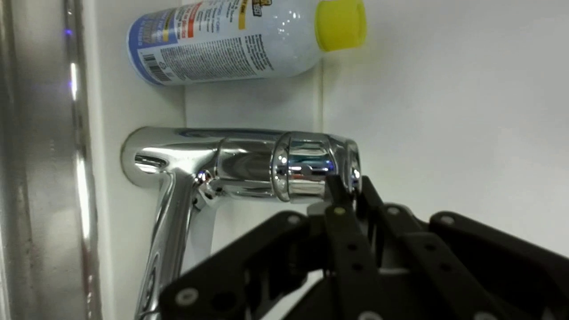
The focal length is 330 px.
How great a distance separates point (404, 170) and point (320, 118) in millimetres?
90

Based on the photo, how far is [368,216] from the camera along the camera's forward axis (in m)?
0.139

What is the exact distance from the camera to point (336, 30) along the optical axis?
225mm

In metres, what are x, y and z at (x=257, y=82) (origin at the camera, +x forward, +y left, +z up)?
(0.326, 0.031, 0.079)

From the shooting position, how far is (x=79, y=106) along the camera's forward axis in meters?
0.284

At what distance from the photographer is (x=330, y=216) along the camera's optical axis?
0.405 feet

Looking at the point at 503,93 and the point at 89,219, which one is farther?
the point at 89,219

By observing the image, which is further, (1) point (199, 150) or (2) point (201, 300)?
(1) point (199, 150)

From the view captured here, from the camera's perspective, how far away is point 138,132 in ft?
1.005

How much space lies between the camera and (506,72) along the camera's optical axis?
247 mm

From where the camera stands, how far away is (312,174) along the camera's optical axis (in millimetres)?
228

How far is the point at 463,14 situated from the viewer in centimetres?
25.4

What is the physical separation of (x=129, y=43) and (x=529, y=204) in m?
0.360

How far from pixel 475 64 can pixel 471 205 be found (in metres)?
0.113

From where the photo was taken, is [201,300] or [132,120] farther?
[132,120]

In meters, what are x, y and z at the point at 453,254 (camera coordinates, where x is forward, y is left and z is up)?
(0.095, -0.048, -0.027)

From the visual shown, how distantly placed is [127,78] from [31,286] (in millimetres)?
219
